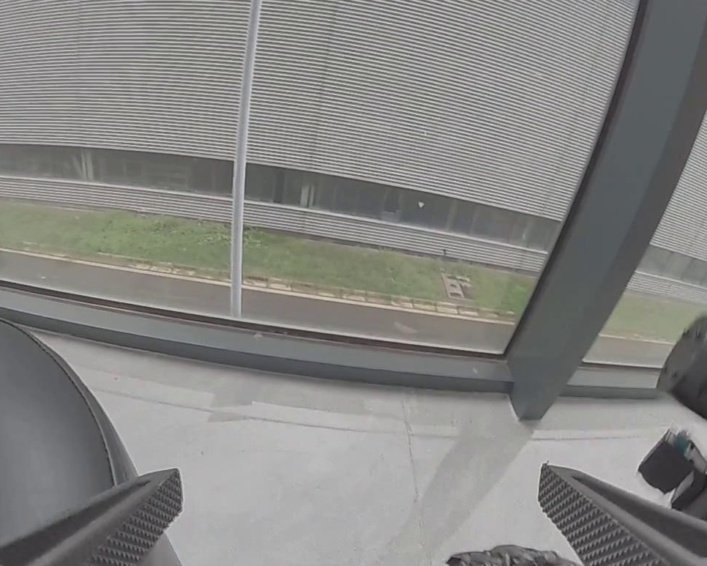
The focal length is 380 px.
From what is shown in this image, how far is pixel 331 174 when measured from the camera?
0.65 meters

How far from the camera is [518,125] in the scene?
60.2 cm

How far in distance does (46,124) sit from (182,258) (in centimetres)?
38.4

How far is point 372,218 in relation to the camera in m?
0.70

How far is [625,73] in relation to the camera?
1.756 ft

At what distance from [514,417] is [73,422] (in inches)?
33.10

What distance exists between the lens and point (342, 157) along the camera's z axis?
24.90 inches

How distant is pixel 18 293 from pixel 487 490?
1131mm

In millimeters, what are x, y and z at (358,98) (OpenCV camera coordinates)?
(7, -299, 579)

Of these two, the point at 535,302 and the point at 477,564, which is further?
the point at 535,302

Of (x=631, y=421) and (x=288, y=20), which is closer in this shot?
(x=288, y=20)

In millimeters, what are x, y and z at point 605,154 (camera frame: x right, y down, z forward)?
(463, -237, 597)

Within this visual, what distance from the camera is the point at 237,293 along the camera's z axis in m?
0.78

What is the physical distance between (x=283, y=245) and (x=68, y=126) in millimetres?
479

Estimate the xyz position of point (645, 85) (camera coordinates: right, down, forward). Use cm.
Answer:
(49.1, -33.4, 49.5)

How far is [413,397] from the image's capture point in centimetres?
80.0

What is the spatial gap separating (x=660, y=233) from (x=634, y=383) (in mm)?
434

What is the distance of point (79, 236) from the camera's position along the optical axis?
0.70 metres

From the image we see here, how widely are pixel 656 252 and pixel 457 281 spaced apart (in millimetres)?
491

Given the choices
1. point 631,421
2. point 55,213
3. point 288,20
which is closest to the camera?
point 288,20

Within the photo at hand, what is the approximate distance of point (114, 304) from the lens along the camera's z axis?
78.4cm

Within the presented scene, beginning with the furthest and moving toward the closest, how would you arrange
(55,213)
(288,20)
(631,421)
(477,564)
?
(631,421)
(55,213)
(288,20)
(477,564)
